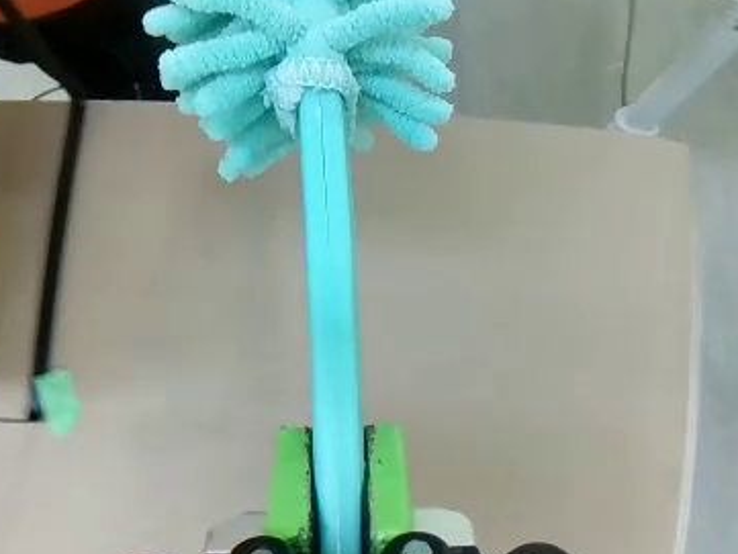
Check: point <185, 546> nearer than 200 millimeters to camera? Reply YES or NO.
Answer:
NO
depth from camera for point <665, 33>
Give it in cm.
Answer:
Around 134.1 centimeters
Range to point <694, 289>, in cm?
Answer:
Around 42.1 centimeters
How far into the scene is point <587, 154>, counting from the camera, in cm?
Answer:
Around 43.9 centimeters
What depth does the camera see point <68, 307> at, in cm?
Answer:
Around 43.8 centimeters
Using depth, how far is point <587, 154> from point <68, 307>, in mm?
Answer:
Around 334 millimeters
